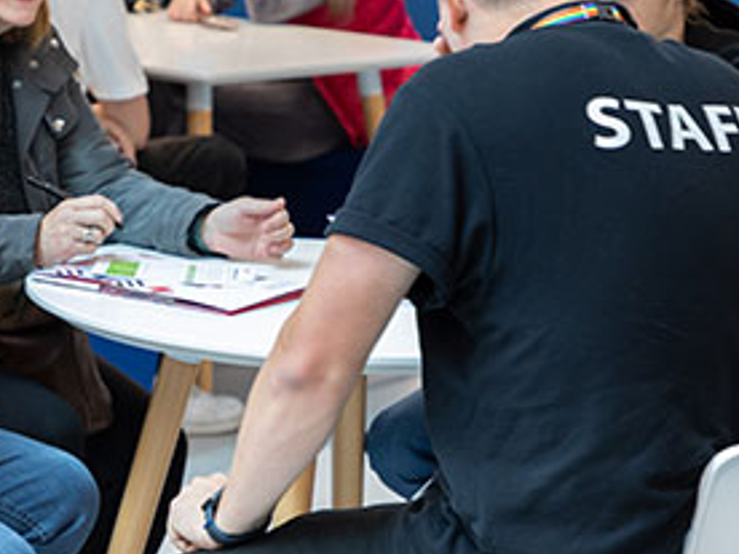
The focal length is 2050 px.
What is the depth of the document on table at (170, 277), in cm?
265.8
